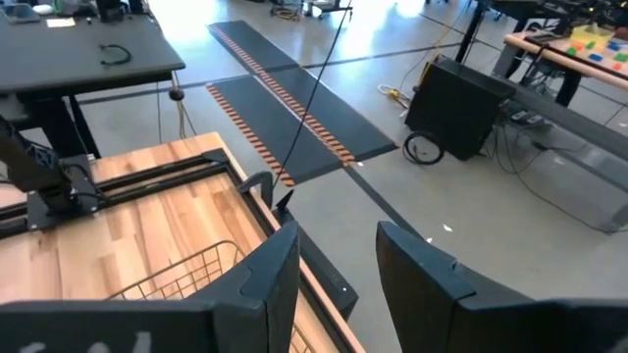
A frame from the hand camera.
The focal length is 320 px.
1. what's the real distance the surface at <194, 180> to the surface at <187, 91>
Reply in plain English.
They're about 2.15 metres apart.
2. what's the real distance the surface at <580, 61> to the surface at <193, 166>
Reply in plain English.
They're about 2.29 metres apart.
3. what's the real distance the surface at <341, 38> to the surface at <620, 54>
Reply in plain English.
They're about 2.76 metres apart.
